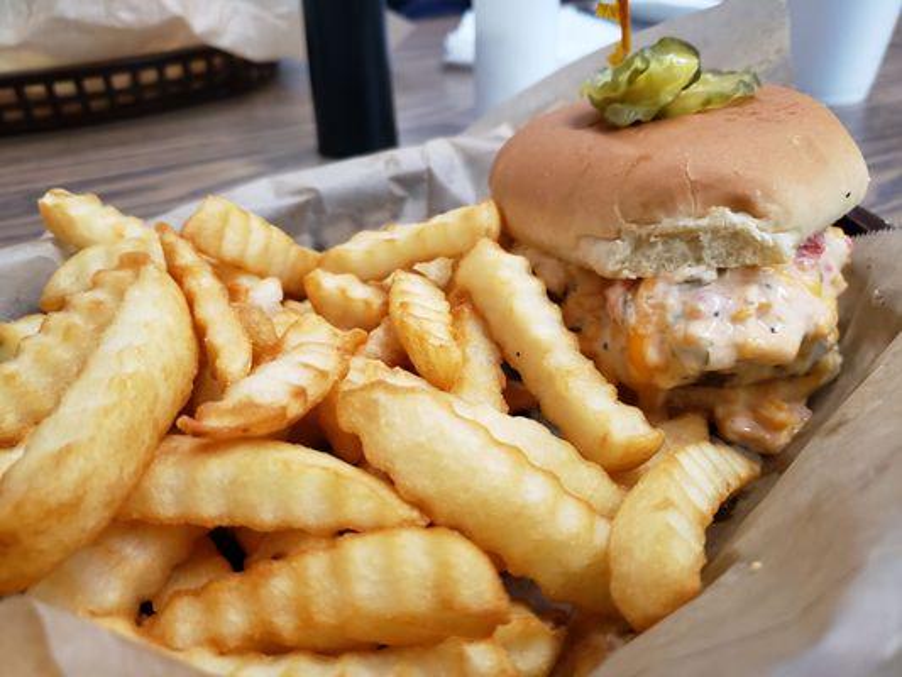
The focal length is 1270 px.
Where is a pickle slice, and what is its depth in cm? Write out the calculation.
Location: (643, 82)
Opposite edges: (596, 107), (698, 53)
Apparent size = sqrt((698 - 596)**2 + (107 - 53)**2) = 115 px
Physical size ~ 3.4 cm
Depth = focal length * physical size / apparent size = 1270 * 3.4 / 115 = 37.5 cm
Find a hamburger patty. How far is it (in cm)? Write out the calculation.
Location: (713, 320)
Opposite edges: (581, 341), (835, 300)
Apparent size = sqrt((835 - 581)**2 + (341 - 300)**2) = 257 px
Physical size ~ 7.2 cm
Depth = focal length * physical size / apparent size = 1270 * 7.2 / 257 = 35.6 cm
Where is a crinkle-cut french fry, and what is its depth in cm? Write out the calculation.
Location: (346, 596)
Opposite edges: (149, 623), (498, 579)
Apparent size = sqrt((498 - 149)**2 + (623 - 579)**2) = 352 px
Physical size ~ 7.9 cm
Depth = focal length * physical size / apparent size = 1270 * 7.9 / 352 = 28.5 cm
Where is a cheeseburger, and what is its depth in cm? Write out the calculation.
Location: (694, 249)
Opposite edges: (525, 127), (836, 357)
Apparent size = sqrt((836 - 525)**2 + (357 - 127)**2) = 387 px
Physical size ~ 11.1 cm
Depth = focal length * physical size / apparent size = 1270 * 11.1 / 387 = 36.4 cm
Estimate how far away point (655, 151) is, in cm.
36.4
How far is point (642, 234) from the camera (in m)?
0.36
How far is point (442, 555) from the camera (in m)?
0.28
